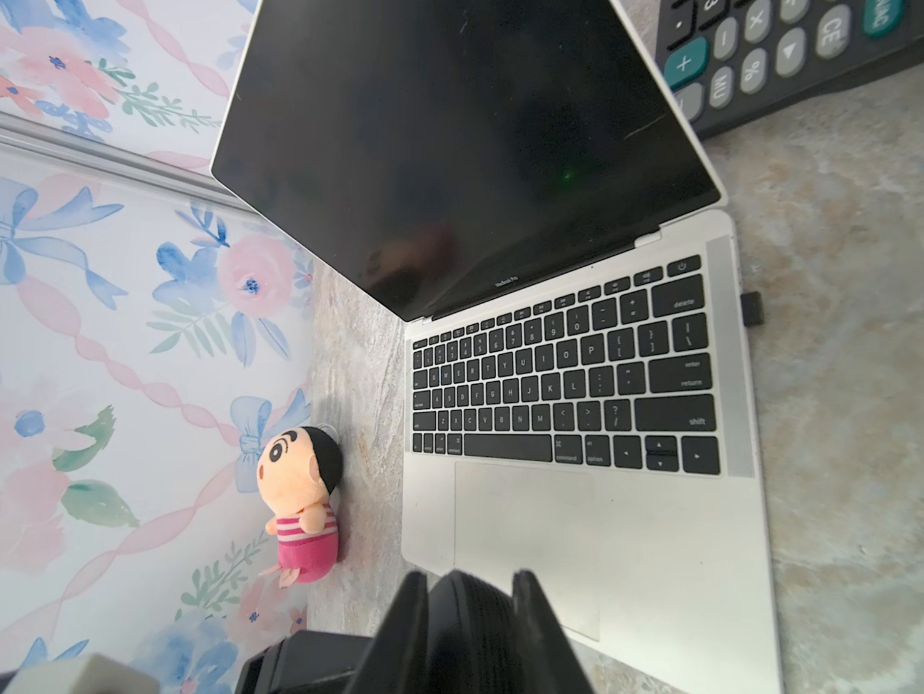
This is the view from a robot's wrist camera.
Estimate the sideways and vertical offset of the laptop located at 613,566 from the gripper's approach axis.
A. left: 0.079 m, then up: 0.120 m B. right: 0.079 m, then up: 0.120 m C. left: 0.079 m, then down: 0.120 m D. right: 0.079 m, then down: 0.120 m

D

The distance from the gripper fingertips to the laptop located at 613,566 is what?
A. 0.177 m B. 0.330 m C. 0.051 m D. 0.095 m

A

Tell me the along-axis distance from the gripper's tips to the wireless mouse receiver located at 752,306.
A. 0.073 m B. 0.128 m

B

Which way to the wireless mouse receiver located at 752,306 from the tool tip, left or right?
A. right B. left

A

